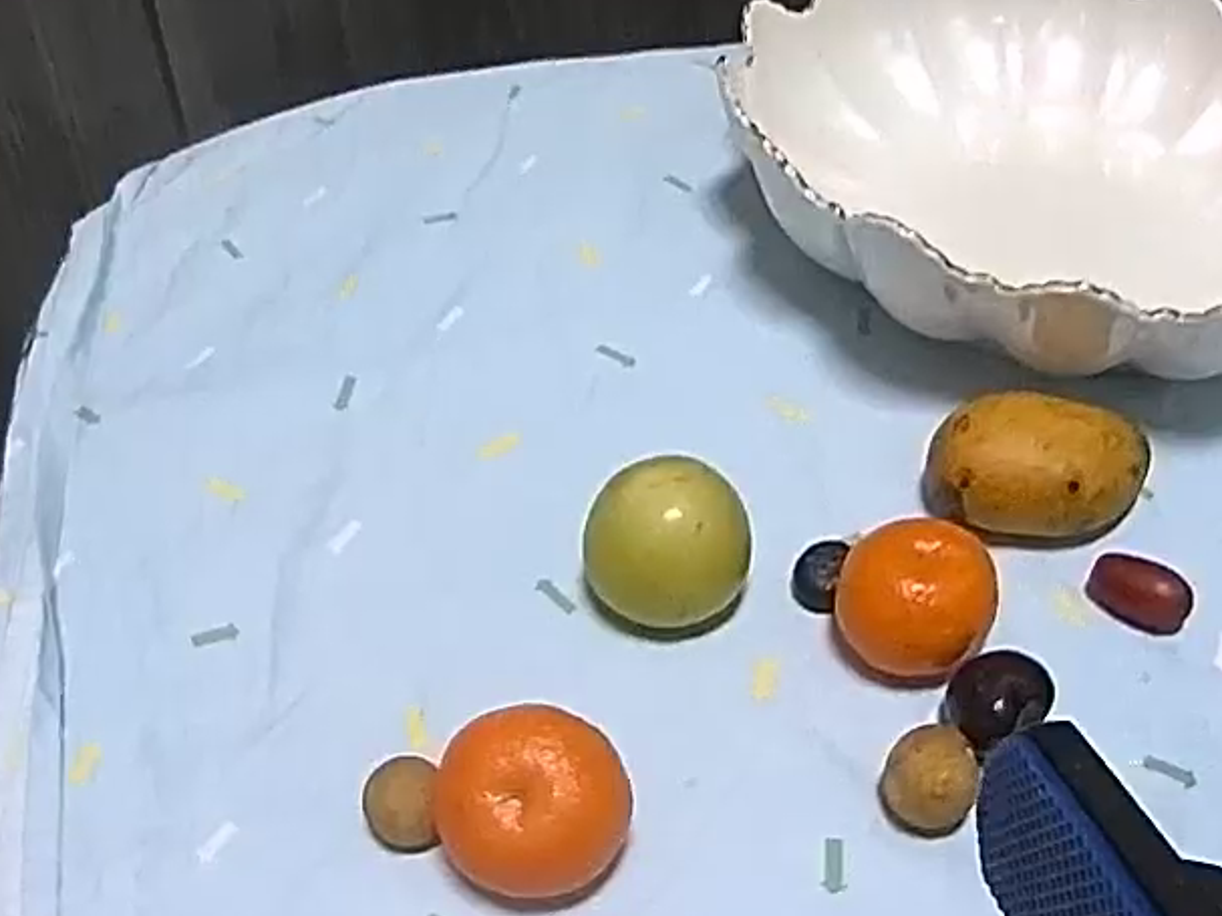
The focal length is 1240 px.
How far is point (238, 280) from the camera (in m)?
0.50
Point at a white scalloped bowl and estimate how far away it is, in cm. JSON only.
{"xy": [1067, 170], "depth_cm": 50.3}
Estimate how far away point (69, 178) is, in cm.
62.2
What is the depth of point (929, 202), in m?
0.49
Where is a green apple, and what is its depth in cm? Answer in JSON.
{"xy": [665, 542], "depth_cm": 33.2}
